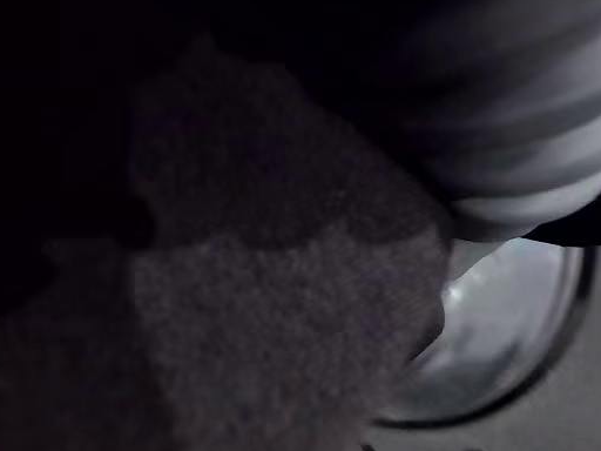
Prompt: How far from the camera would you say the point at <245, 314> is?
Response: 0.078 m

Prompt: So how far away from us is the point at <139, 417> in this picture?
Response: 0.060 m

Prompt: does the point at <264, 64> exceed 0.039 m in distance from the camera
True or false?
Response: True

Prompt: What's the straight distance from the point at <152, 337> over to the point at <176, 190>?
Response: 0.028 m

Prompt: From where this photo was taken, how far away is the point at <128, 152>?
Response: 0.066 m

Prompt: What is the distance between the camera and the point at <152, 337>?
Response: 0.063 m

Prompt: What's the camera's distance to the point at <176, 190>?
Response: 0.070 m

